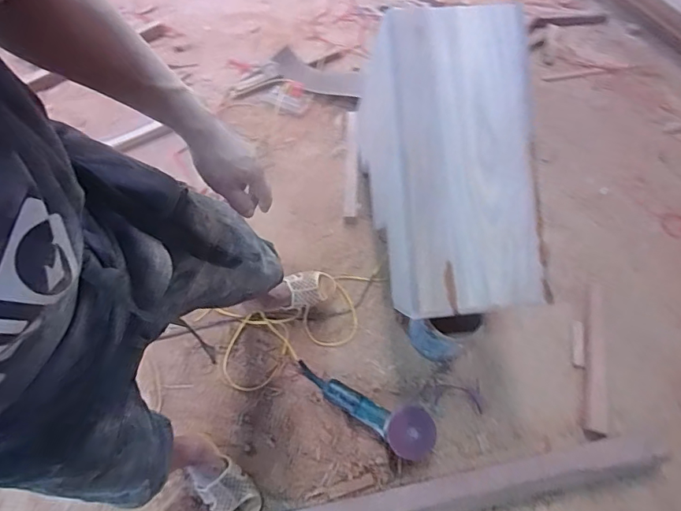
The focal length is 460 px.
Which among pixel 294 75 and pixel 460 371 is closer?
pixel 460 371

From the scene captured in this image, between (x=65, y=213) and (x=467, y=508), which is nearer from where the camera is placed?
(x=65, y=213)

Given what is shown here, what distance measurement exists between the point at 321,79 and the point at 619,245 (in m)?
1.19

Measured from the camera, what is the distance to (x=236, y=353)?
1270 millimetres

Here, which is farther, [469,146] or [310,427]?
[310,427]

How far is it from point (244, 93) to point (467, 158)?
108.5 cm

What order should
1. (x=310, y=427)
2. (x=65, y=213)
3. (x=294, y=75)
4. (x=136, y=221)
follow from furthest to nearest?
(x=294, y=75) > (x=310, y=427) > (x=136, y=221) > (x=65, y=213)

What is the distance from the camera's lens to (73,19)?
0.36m

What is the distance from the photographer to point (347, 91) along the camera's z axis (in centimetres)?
166.9

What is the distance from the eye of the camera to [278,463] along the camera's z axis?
114.0 centimetres

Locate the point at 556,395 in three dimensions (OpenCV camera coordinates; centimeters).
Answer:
(57.1, 36.7, 120.4)

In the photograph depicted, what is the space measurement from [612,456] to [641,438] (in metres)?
0.12

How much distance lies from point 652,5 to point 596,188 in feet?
3.53

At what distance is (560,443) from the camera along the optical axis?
3.713 feet

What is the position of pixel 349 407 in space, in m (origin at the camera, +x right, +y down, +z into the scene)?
(0.024, 0.371, 1.152)

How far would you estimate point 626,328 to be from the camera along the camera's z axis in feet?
4.27

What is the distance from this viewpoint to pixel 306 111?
1.69 meters

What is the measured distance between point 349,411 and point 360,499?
191 mm

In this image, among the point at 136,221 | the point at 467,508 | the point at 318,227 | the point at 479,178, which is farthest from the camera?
the point at 318,227

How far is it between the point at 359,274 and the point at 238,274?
669mm

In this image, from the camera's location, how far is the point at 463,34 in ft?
2.89

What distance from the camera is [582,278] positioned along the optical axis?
137.0 cm

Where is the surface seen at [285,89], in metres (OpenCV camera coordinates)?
(-0.203, -0.622, 1.694)
